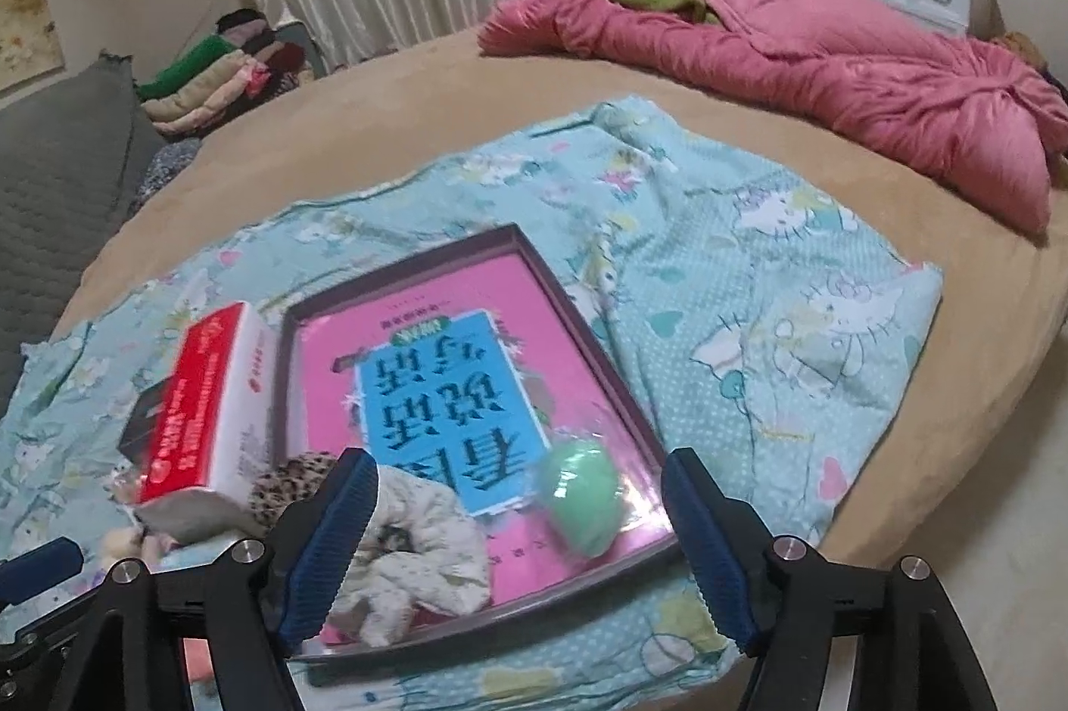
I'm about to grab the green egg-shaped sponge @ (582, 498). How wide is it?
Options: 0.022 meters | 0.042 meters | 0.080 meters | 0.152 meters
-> 0.042 meters
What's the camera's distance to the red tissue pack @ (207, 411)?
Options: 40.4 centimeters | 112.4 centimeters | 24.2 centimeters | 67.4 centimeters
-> 24.2 centimeters
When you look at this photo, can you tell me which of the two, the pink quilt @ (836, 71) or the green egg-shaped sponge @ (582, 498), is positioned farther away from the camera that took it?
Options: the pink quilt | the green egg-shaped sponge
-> the pink quilt
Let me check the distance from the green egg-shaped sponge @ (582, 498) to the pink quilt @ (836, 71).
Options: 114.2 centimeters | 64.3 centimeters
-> 64.3 centimeters
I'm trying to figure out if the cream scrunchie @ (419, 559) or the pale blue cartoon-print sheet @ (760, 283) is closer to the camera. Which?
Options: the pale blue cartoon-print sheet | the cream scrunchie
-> the cream scrunchie
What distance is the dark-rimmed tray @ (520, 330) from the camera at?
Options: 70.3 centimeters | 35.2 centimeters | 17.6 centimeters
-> 35.2 centimeters
